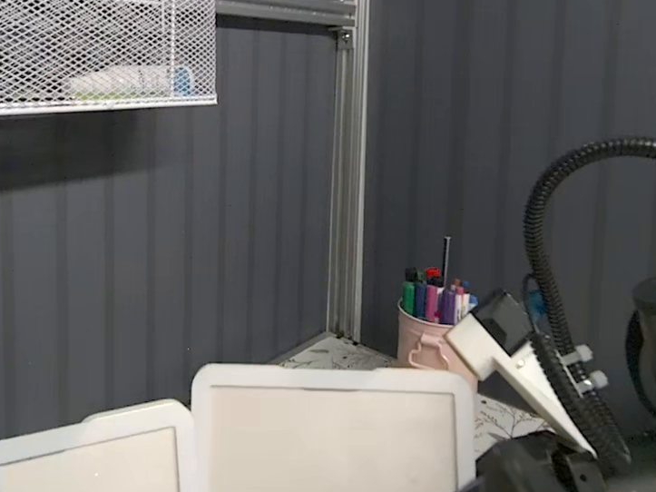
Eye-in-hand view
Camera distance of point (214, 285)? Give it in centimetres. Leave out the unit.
78.1
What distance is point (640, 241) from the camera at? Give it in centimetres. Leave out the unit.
76.5
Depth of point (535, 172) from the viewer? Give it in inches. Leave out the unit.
31.9
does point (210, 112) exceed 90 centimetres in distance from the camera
no
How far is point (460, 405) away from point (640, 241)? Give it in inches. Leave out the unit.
18.6
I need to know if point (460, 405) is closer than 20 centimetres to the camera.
no
